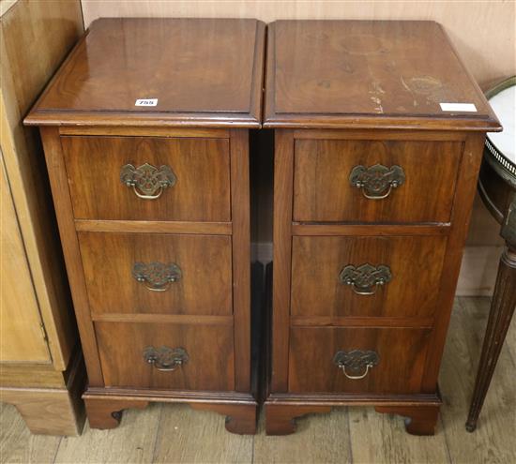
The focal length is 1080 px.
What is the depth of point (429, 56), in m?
2.036
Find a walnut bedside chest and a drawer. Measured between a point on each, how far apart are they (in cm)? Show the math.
Walnut bedside chest: at (158, 207), depth: about 191.9 cm
Drawer: at (374, 181), depth: about 187.6 cm
Gap across the image: about 38.2 cm
Depth gap = 191.9 - 187.6 = 4.3 cm
Total distance = sqrt(gap across the image^2 + depth gap^2) = sqrt(38.2^2 + 4.3^2) = 38.4 cm
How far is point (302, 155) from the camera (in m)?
1.858
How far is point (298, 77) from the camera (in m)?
1.950
